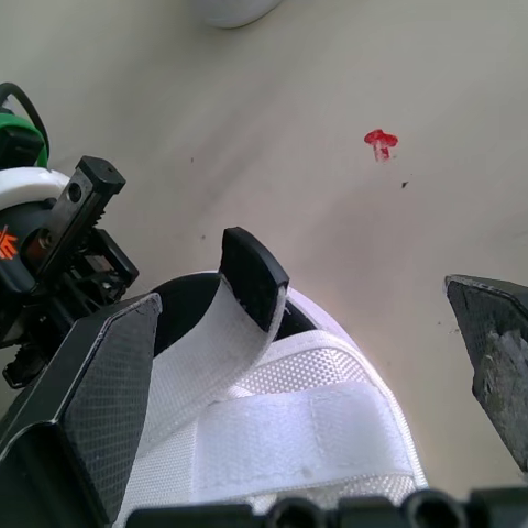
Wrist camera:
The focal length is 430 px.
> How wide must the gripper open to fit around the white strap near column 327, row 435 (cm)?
The white strap near column 327, row 435: about 2.4 centimetres.
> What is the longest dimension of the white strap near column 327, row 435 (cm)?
That's around 5.7 centimetres.
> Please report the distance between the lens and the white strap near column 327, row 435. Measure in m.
I'd say 0.115 metres.
